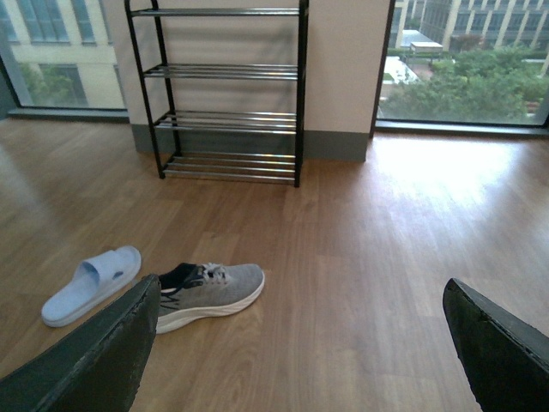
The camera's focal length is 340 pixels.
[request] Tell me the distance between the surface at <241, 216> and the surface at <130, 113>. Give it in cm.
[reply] 77.9
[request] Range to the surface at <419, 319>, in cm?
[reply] 70.9
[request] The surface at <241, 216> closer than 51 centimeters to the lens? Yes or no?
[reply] no
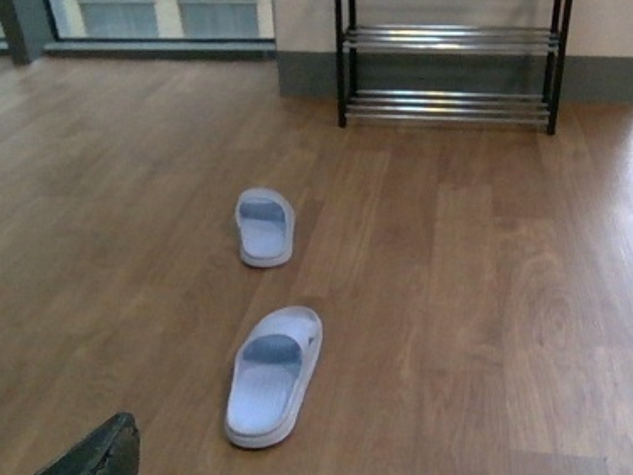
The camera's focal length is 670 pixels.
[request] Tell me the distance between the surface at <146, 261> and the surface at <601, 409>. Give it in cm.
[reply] 73.0
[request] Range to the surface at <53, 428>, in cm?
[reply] 80.0
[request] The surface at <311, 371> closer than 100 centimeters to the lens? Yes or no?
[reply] yes
